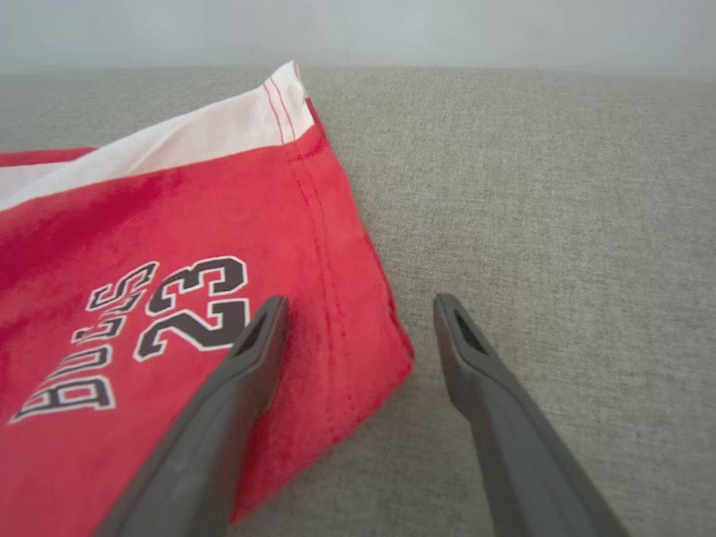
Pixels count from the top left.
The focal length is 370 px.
<question>Is pixel x=161, y=231 less than 37 cm out from the lens? Reply YES or NO.</question>
<answer>YES</answer>
<question>How far does pixel x=592, y=137 lie from the point of view of this shot, in centimetres?</question>
<answer>roughly 13.7 cm</answer>
<question>Which one is more in the foreground, pixel x=524, y=446 or pixel x=35, y=277?</question>
<answer>pixel x=524, y=446</answer>
<question>Pixel x=161, y=231 and pixel x=235, y=250: distance, in centimetres?</question>
<answer>roughly 3.6 cm</answer>
<question>Which is further into the scene, pixel x=696, y=341 or pixel x=585, y=251?</question>
<answer>pixel x=585, y=251</answer>
<question>Can you tell how far pixel x=235, y=250 is from the camera, in centimetres?</question>
<answer>roughly 13.6 cm</answer>
